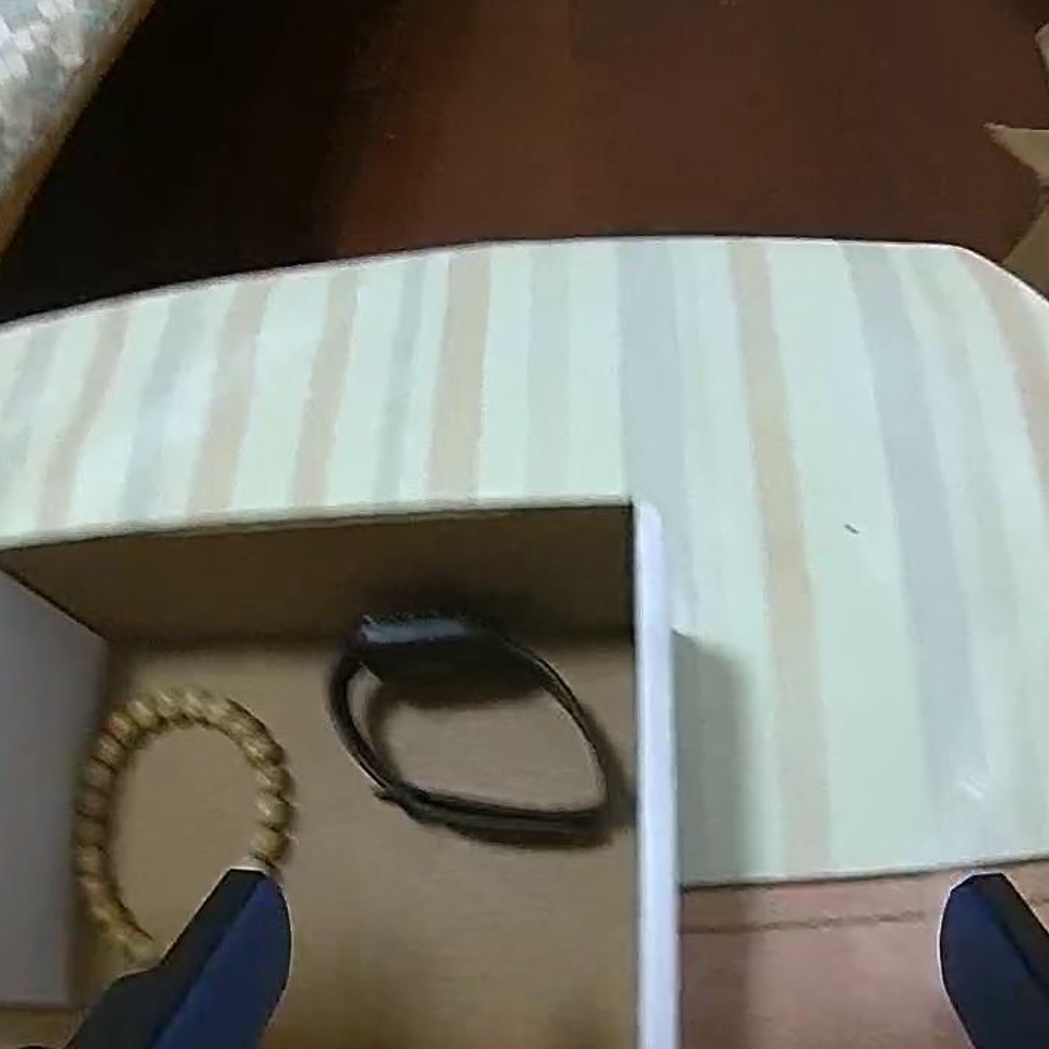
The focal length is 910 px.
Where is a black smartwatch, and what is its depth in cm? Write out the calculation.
Position in the image: (427, 654)
Endpoints: (448, 828), (504, 633)
Span in pixels = √((504 − 448)² + (828 − 633)²) = 203 px
Physical span ≈ 5.2 cm
Depth = focal length × physical span / span in pixels = 910 × 5.2 / 203 = 23.3 cm
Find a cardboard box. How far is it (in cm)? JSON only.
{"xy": [459, 974], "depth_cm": 21.9}
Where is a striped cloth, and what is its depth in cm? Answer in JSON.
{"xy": [878, 447], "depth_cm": 26.1}
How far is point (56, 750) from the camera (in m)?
0.23
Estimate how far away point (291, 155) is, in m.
0.98
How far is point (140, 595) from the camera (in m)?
0.22
